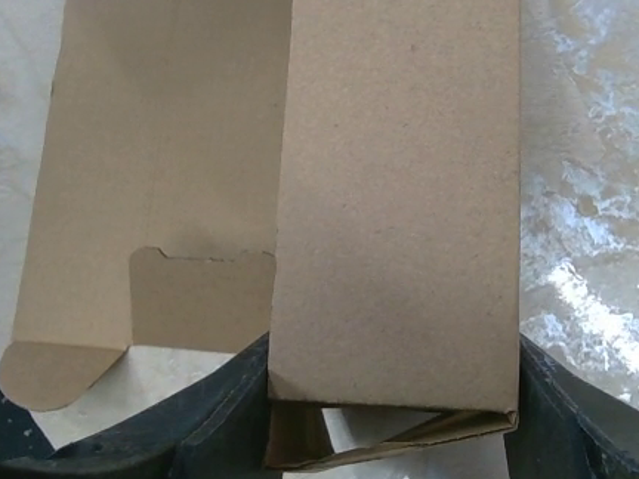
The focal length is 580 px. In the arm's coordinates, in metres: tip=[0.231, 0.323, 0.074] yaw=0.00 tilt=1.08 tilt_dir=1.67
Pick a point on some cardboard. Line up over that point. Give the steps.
Cardboard: at (394, 314)
Spot straight below the gripper: (395, 342)
Error right in the image: about 0.008 m
Error up in the image: about 0.003 m
Image right, in the arm's axes = (cos(yaw), sin(yaw)) = (cos(0.00), sin(0.00)) = (1.000, 0.000)
Image up, in the arm's axes = (-sin(yaw), cos(yaw)) = (0.000, 1.000)
Move = error right * image right + error up * image up = 0.008 * (1.000, 0.000) + 0.003 * (0.000, 1.000) = (0.008, 0.003) m
New position = tip + move = (0.231, 0.323) + (0.008, 0.003) = (0.239, 0.326) m
Distance to move = sqrt(0.008^2 + 0.003^2) = 0.009 m
Lined up before the move (within 0.02 m)? 0.009 < 0.02, so yes
